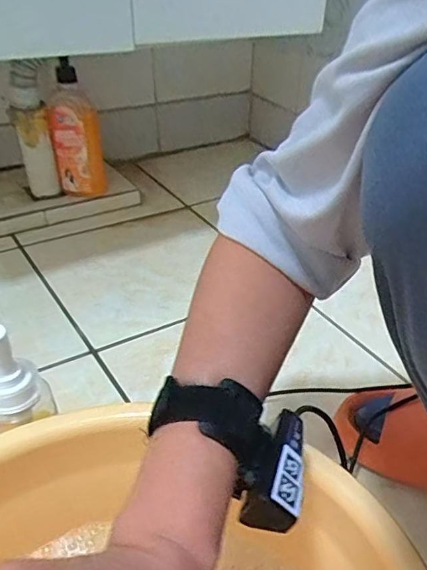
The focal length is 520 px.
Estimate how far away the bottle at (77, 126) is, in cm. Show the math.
Endpoints: (62, 57), (86, 197)
Real size ≈ 24.0 cm
Apparent size = √((86 - 62)² + (197 - 57)²) = 142 px
Depth = focal length × real size / apparent size = 520 × 24.0 / 142 = 87.9 cm
